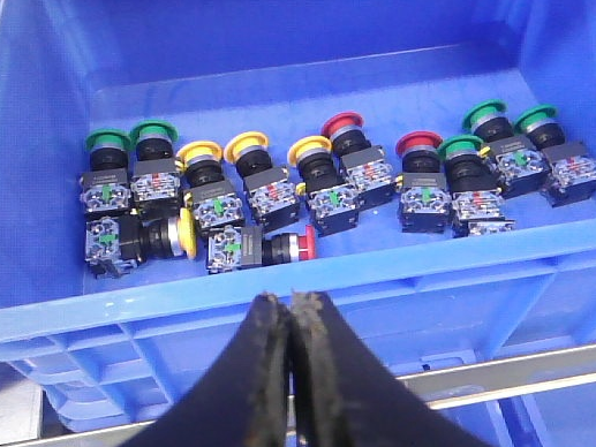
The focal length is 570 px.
<question>Locate the crate with one point.</question>
<answer>(218, 293)</answer>
<question>Which of the point at (299, 257) and the point at (386, 446) is the camera farther from?</question>
<answer>The point at (299, 257)</answer>
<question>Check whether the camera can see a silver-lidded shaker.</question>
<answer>No</answer>
<question>Depth estimate for the point at (374, 302), please.</question>
<answer>Approximately 0.287 m</answer>
